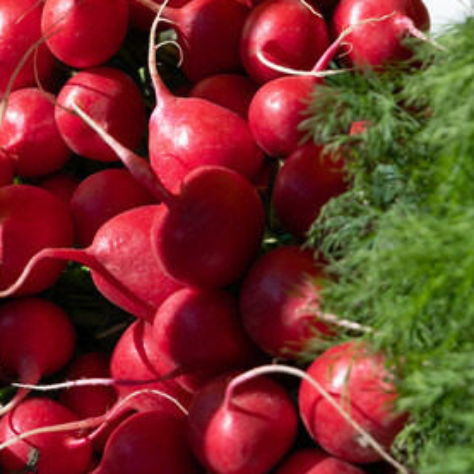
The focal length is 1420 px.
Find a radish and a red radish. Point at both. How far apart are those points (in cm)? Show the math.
Radish: at (146, 466), depth ~ 44.8 cm
Red radish: at (201, 218), depth ~ 44.5 cm
Gap across the image ~ 8.1 cm
Depth gap = 44.8 - 44.5 = 0.3 cm
Total distance = sqrt(gap across the image**2 + depth gap**2) = sqrt(8.1**2 + 0.3**2) = 8.1 cm
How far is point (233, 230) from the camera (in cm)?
44.7
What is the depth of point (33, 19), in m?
0.517
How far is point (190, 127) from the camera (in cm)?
47.4
